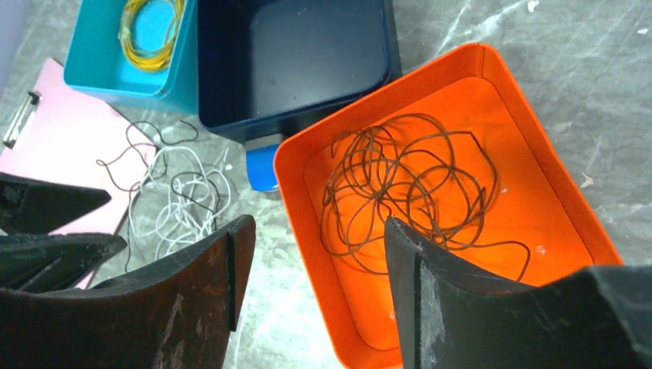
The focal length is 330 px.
distance from camera to the spot at pixel (319, 28)? Give it in cm.
Answer: 33.9 centimetres
For this photo, is the spot at pixel (425, 119) or the spot at pixel (603, 275) closer to the camera?
Answer: the spot at pixel (603, 275)
Check whether the distance from the camera to the spot at pixel (307, 316) exceeds 17 centimetres.
Answer: yes
Tell me the distance from the camera to the spot at pixel (620, 187). Give it in cm.
Answer: 23.0 centimetres
